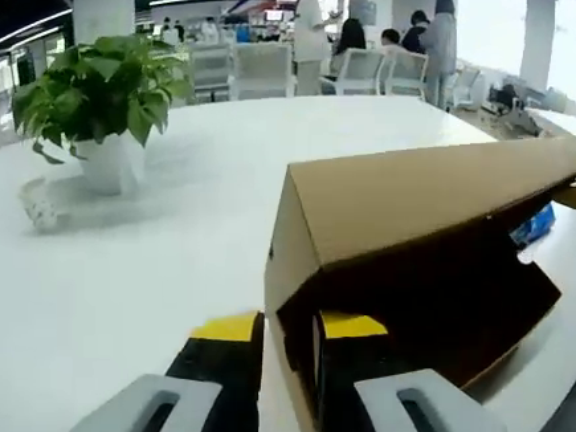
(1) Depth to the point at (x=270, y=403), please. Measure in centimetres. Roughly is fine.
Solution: 22 cm
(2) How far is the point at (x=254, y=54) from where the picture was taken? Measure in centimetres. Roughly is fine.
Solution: 193 cm
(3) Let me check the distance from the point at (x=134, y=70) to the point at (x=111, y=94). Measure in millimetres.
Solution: 73 mm
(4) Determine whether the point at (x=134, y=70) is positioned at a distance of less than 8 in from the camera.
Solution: no
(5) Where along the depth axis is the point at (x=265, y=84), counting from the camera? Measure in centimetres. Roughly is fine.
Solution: 208 cm
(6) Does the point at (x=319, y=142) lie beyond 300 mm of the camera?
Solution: yes
